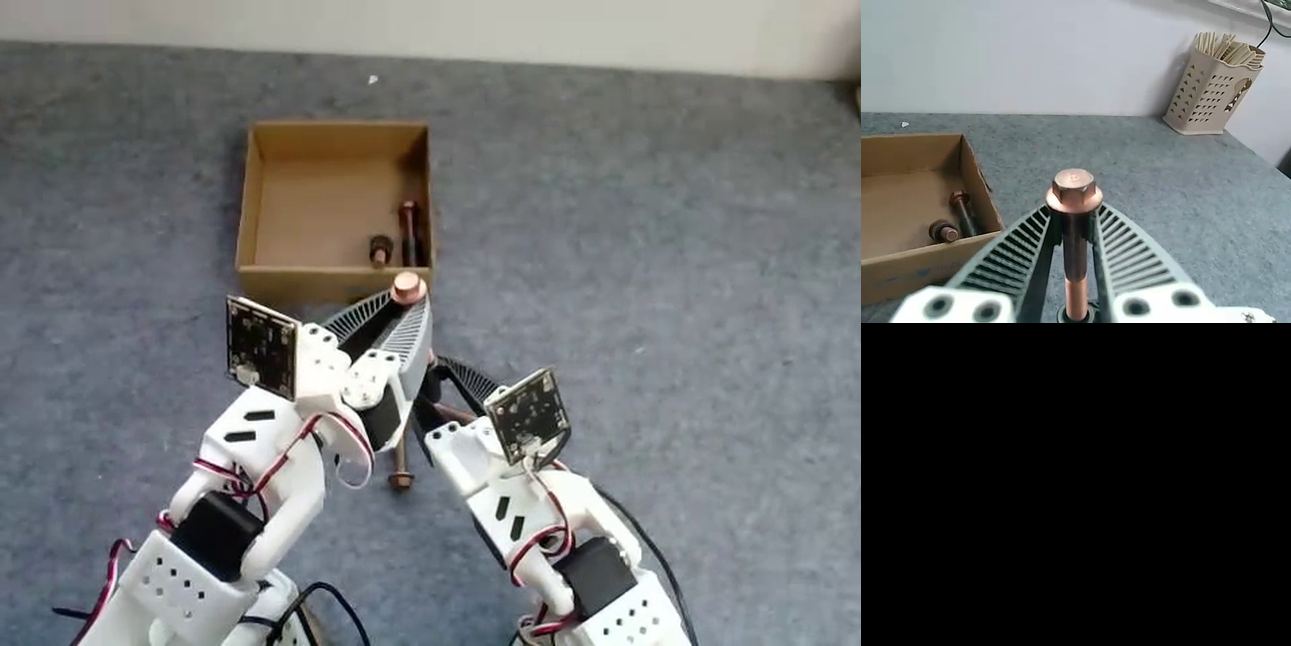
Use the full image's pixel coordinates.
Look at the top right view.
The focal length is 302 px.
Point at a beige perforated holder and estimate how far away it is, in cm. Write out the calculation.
Location: (1214, 87)
Opposite edges: (1193, 134), (1226, 63)
Apparent size = √((1226 − 1193)² + (134 − 63)²) = 78 px
True size ≈ 15.9 cm
Distance = focal length × true size / apparent size = 302 × 15.9 / 78 = 61.6 cm
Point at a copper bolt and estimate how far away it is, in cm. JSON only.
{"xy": [1075, 195], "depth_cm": 11.3}
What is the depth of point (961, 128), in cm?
43.0
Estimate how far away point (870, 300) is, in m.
0.218
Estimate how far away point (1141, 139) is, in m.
0.571
